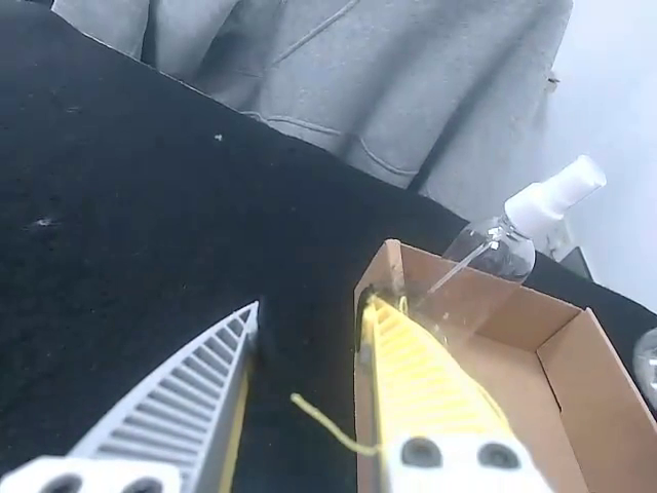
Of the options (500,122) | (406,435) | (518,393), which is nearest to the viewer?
(406,435)

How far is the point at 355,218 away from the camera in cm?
37.3

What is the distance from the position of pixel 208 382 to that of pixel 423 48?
428mm

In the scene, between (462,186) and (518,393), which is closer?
(518,393)

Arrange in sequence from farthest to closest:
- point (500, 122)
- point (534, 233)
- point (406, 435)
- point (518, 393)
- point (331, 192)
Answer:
point (500, 122) → point (331, 192) → point (518, 393) → point (534, 233) → point (406, 435)

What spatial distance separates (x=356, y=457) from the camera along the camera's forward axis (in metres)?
0.220

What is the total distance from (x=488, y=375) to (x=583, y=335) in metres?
0.070

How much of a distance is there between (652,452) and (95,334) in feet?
0.928

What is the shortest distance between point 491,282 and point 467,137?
362mm

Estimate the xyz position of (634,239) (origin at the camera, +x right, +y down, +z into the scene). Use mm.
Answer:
(835, -4, 1234)

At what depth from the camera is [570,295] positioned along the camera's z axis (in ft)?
1.397

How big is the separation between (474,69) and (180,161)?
31.3 cm

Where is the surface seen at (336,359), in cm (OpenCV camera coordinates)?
(1.0, 6.5, 25.8)

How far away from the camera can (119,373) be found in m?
0.204

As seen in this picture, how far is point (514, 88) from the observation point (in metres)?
0.487

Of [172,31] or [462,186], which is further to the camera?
[462,186]

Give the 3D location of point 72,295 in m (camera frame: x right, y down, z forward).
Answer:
(-0.117, 0.026, 0.224)

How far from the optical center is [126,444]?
7.9 cm

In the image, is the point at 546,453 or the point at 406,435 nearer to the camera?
the point at 406,435

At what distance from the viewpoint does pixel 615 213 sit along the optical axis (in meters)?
1.328

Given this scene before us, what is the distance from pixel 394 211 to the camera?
1.331 ft

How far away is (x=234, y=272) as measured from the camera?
0.906ft

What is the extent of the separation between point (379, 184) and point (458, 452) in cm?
36.6
